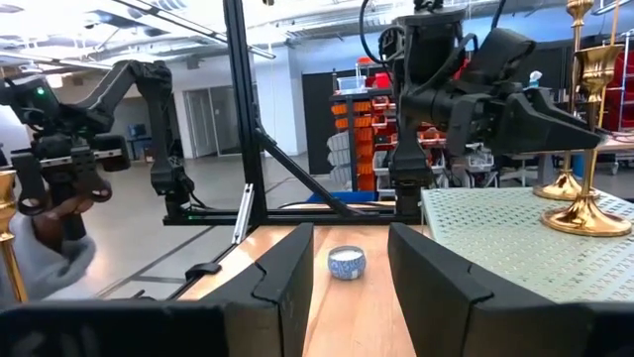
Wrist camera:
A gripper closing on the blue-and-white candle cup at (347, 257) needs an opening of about 6.0 centimetres.
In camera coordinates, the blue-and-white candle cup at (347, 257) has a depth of 51.8 centimetres.
